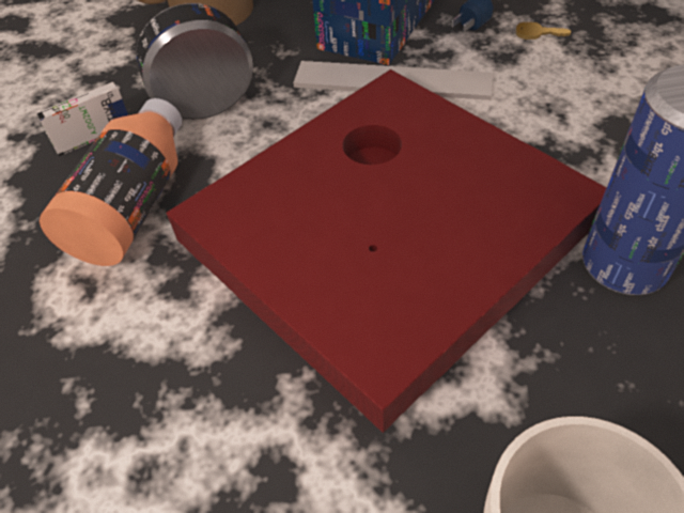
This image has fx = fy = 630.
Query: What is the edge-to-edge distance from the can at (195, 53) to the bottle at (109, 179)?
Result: 0.010m
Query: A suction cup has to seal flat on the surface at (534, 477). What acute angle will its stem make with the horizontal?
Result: 6°
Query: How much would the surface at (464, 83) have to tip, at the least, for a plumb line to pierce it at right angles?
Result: 0°
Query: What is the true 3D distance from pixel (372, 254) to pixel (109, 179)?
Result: 0.175m
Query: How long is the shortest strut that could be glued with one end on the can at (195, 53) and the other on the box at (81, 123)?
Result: 0.020m
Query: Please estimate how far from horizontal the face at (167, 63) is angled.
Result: 90°
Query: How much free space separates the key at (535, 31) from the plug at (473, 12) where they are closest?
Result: 0.024m
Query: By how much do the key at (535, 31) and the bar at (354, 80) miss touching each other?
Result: 0.064m
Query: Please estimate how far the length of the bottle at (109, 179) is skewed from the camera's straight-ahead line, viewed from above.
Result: 18°
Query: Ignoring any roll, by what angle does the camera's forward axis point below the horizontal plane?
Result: 51°
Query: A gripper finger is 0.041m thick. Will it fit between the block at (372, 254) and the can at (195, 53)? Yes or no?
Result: Yes
